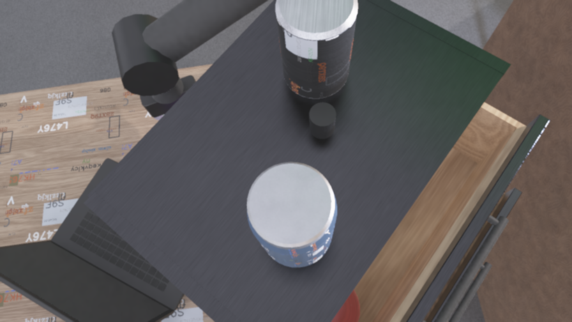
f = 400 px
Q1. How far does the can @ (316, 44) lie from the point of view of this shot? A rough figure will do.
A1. 14 in or so.

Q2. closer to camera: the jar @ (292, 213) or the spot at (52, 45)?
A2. The jar @ (292, 213), by the look of it.

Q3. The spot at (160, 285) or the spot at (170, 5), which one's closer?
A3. The spot at (160, 285).

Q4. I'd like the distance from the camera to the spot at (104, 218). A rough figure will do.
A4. 16 in, roughly.

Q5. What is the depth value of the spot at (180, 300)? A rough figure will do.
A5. That's 35 in.

